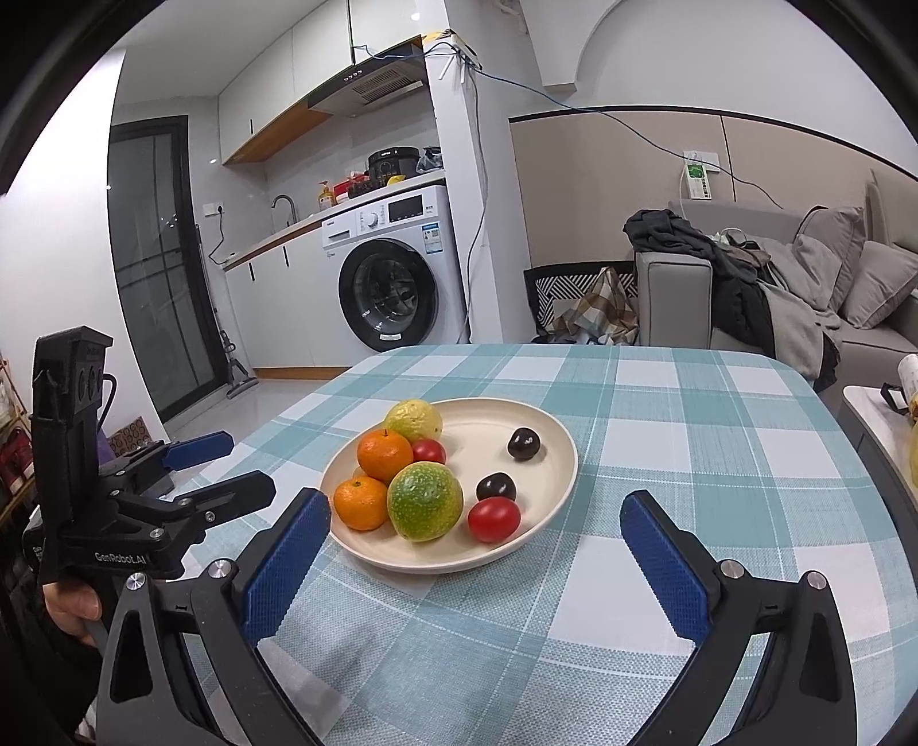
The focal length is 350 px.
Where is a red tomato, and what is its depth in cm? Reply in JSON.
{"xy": [495, 516], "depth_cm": 19.8}
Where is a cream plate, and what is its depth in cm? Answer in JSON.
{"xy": [479, 428], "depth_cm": 32.8}
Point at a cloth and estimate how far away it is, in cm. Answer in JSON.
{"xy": [552, 643], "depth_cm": 14.3}
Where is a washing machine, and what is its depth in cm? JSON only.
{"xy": [387, 288], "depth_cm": 153.9}
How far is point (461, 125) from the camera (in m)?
0.96
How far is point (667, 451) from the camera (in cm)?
26.0
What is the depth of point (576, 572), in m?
0.18
